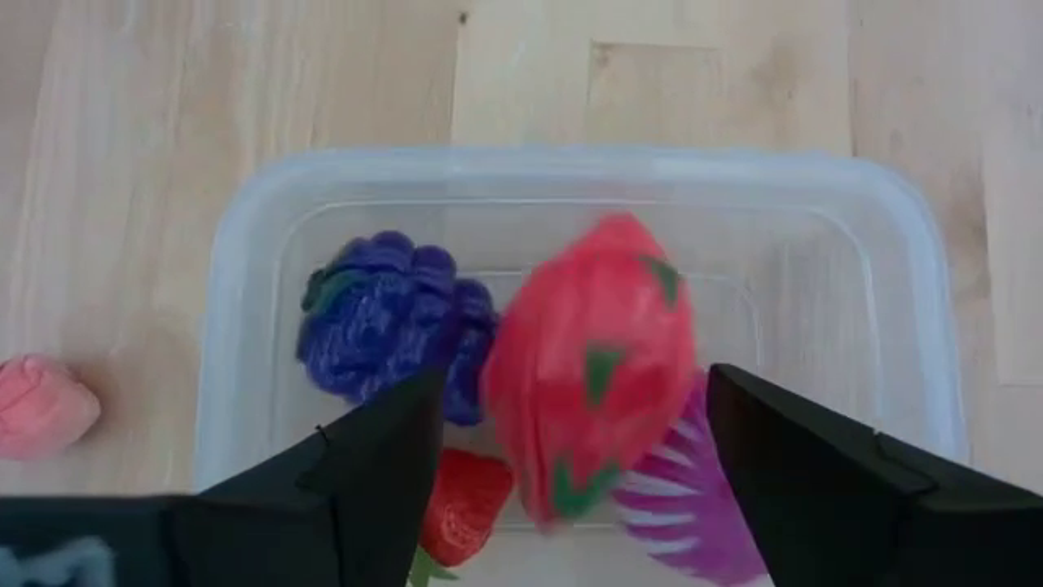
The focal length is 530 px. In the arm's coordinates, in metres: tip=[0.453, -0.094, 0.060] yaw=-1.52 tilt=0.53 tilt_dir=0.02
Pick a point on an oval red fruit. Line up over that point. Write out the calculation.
Oval red fruit: at (595, 367)
Going straight down, the gripper lands at: (574, 385)
Offset right in the image ≈ 0.004 m
Offset up in the image ≈ 0.004 m
Image right, in the arm's axes = (cos(yaw), sin(yaw)) = (cos(-1.52), sin(-1.52)) = (0.051, -0.999)
Image up, in the arm's axes = (-sin(yaw), cos(yaw)) = (0.999, 0.051)
Move = offset right * image right + offset up * image up = 0.004 * (0.051, -0.999) + 0.004 * (0.999, 0.051) = (0.004, -0.004) m
Goal = tip + move = (0.453, -0.094) + (0.004, -0.004) = (0.457, -0.098) m
Length of the move = sqrt(0.004^2 + (-0.004)^2) = 0.006 m
Lined up before moving (within 0.02 m)? 0.006 < 0.02, so yes
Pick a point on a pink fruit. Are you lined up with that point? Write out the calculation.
Pink fruit: at (41, 405)
Going straight down, the gripper lands at: (574, 385)
Offset right in the image ≈ -0.144 m
Offset up in the image ≈ -0.006 m
Image right, in the arm's axes = (cos(yaw), sin(yaw)) = (cos(-1.52), sin(-1.52)) = (0.051, -0.999)
Image up, in the arm's axes = (-sin(yaw), cos(yaw)) = (0.999, 0.051)
Move = offset right * image right + offset up * image up = -0.144 * (0.051, -0.999) + (-0.006) * (0.999, 0.051) = (-0.013, 0.144) m
Goal = tip + move = (0.453, -0.094) + (-0.013, 0.144) = (0.440, 0.050) m
Length of the move = sqrt((-0.013)^2 + 0.144^2) = 0.145 m
Lined up (within 0.02 m)? 0.145 >= 0.02, so no
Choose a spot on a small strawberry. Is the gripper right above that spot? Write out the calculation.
Small strawberry: at (465, 504)
Going straight down, the gripper lands at: (574, 385)
Offset right in the image ≈ -0.025 m
Offset up in the image ≈ -0.030 m
Image right, in the arm's axes = (cos(yaw), sin(yaw)) = (cos(-1.52), sin(-1.52)) = (0.051, -0.999)
Image up, in the arm's axes = (-sin(yaw), cos(yaw)) = (0.999, 0.051)
Move = offset right * image right + offset up * image up = -0.025 * (0.051, -0.999) + (-0.030) * (0.999, 0.051) = (-0.031, 0.023) m
Goal = tip + move = (0.453, -0.094) + (-0.031, 0.023) = (0.422, -0.071) m
Length of the move = sqrt((-0.031)^2 + 0.023^2) = 0.039 m
Lined up (within 0.02 m)? 0.039 >= 0.02, so no
